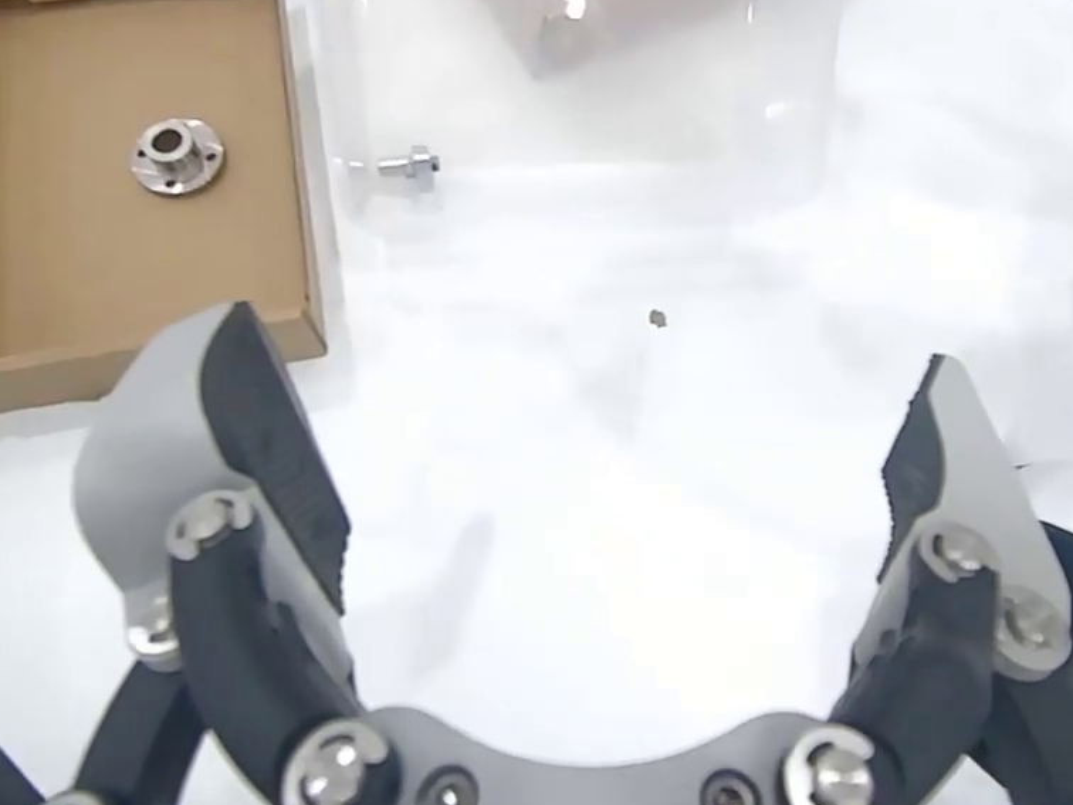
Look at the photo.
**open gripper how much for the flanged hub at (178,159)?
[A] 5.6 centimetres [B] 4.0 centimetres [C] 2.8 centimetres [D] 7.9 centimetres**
[A] 5.6 centimetres

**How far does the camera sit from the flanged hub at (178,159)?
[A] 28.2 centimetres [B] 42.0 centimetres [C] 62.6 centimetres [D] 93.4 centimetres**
[B] 42.0 centimetres

